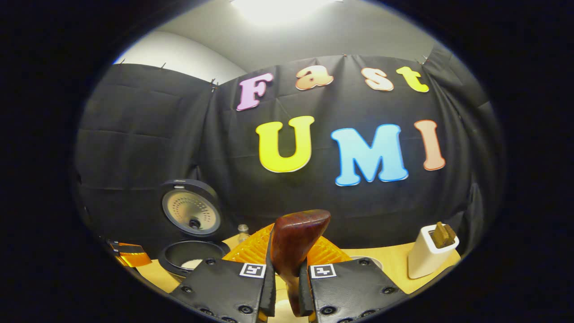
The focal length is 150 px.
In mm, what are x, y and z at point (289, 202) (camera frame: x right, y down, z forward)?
(0, 213, 697)

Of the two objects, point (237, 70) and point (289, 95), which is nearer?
point (289, 95)

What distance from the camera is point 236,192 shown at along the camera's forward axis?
80.8 centimetres

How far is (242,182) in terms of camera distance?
799 millimetres

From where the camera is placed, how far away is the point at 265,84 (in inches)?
32.83

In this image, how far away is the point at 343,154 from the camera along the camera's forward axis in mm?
633

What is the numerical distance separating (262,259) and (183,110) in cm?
129.7

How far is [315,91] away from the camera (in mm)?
713

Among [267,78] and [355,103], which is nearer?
[355,103]

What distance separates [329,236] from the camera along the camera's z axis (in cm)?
60.8

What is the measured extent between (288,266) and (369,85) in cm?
93.4

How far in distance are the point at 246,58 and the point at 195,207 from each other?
2226mm

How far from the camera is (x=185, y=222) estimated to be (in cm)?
35.8

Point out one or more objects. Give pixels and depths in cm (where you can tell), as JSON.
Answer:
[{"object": "small glass bottle", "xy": [243, 231]}, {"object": "spoon handle", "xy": [296, 237], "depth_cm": 6.5}, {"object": "chopstick holder", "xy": [429, 251]}]

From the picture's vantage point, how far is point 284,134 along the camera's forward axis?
0.74 m

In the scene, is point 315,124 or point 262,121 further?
point 262,121

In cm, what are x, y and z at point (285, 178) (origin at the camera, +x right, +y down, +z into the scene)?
(-1.8, 8.0, 71.5)

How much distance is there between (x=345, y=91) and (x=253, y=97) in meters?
0.58
